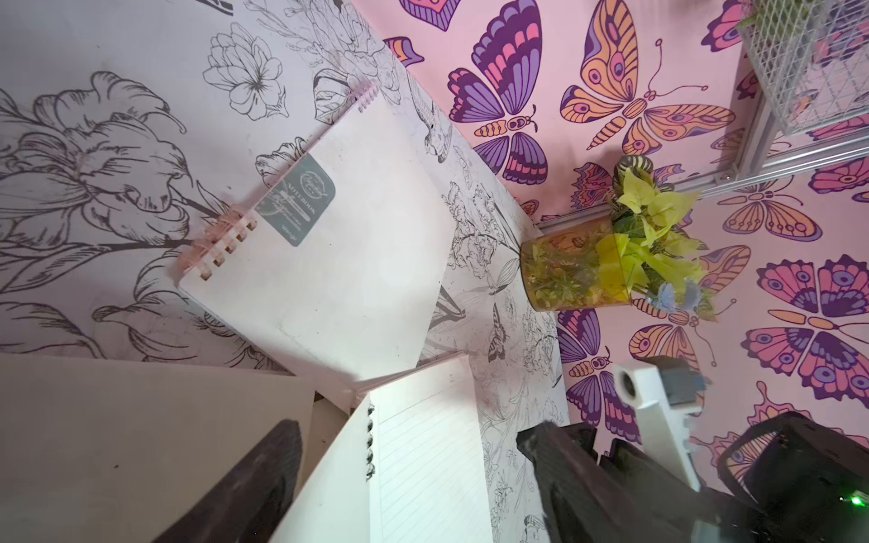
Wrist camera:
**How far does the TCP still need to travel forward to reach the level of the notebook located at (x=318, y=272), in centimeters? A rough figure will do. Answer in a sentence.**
The gripper's remaining advance to be level with the notebook located at (x=318, y=272) is 12 cm.

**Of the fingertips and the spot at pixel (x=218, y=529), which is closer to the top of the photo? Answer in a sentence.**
The fingertips are nearer the top of the photo than the spot at pixel (x=218, y=529).

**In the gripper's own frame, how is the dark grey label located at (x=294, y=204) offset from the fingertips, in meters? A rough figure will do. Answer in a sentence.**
Measured from the fingertips in the gripper's own frame, the dark grey label located at (x=294, y=204) lies 0.09 m to the left, 0.03 m up and 0.14 m forward.

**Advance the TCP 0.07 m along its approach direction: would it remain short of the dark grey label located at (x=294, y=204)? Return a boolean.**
True

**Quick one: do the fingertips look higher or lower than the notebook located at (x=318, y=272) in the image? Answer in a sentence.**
In the image, the fingertips appear lower than the notebook located at (x=318, y=272).

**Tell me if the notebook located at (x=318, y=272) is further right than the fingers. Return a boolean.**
False

